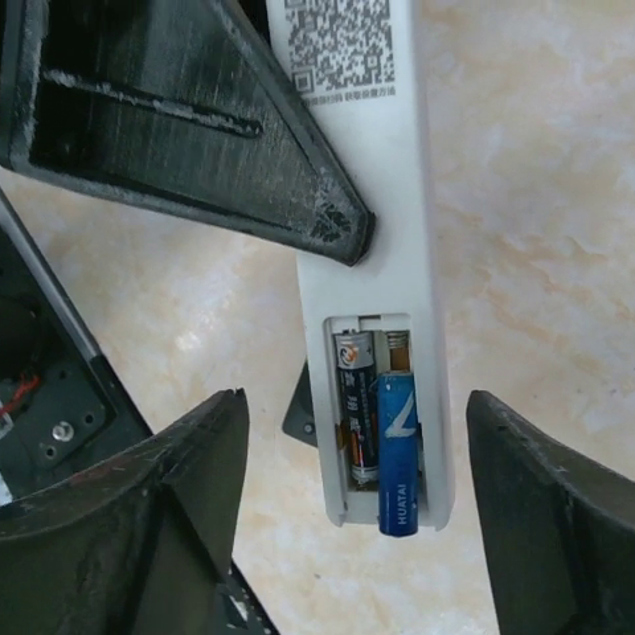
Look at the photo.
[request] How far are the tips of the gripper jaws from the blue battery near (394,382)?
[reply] roughly 1.2 centimeters
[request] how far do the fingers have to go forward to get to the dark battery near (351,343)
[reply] roughly 1.1 centimeters
